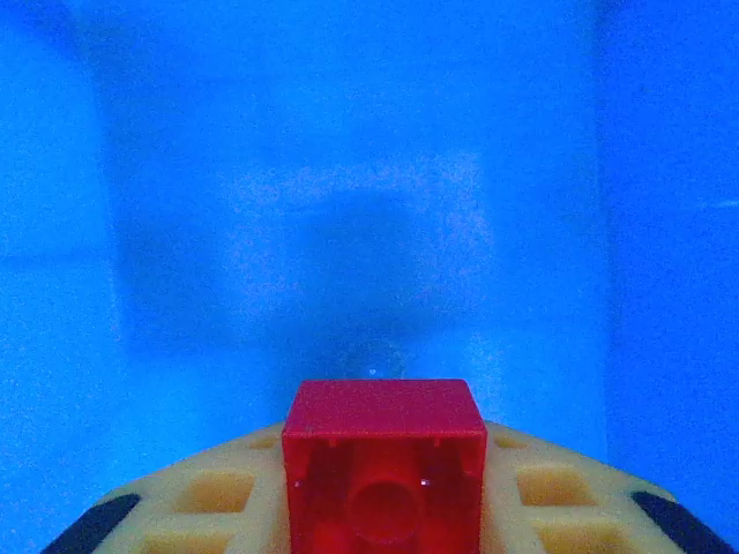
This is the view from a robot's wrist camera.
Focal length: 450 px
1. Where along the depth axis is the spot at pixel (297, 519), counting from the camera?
7.0 cm
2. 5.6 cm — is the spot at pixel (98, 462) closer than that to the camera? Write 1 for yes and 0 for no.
0
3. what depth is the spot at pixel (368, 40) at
11.1 cm
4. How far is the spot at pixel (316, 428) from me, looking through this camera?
6.9 cm
